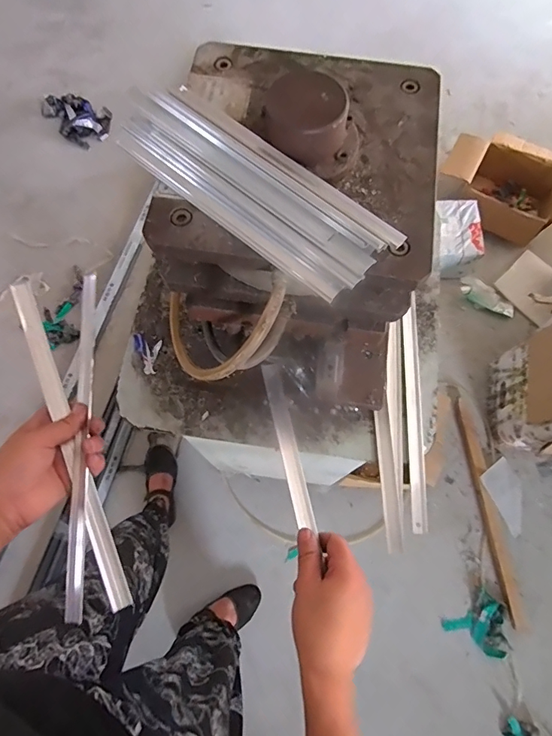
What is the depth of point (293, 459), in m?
0.49
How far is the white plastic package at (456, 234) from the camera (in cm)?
154.4
